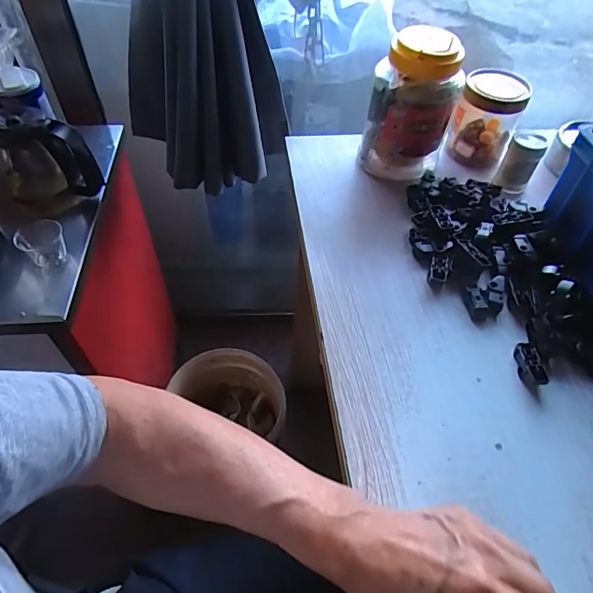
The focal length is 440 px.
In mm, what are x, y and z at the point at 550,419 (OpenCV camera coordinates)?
(237, 115, 411)

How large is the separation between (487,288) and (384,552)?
31.2 cm

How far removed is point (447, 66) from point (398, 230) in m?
0.196

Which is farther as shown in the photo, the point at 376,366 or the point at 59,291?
the point at 59,291

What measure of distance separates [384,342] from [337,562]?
0.218 m

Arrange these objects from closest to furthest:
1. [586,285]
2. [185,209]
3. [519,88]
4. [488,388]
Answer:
1. [488,388]
2. [586,285]
3. [519,88]
4. [185,209]

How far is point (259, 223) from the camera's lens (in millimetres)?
1347

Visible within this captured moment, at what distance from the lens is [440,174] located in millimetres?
647

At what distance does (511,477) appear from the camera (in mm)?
379

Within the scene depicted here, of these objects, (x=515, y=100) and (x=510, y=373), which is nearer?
(x=510, y=373)

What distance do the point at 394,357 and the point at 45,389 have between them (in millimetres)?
307

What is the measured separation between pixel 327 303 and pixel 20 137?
445 millimetres

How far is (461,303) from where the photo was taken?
1.604 feet

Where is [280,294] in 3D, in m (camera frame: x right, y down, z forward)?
(-0.050, -0.006, 1.381)

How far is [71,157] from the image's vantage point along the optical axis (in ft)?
1.908

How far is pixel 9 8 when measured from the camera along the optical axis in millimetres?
675

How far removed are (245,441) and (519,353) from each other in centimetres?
28.5

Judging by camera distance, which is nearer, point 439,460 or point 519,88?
point 439,460

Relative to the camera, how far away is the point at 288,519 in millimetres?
303

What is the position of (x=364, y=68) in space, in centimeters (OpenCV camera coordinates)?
(16.1, -54.2, 104.7)

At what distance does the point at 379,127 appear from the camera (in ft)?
1.904

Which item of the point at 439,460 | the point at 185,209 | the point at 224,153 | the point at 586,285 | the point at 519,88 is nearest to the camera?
the point at 439,460

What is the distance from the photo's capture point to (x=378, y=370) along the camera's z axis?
0.436 metres
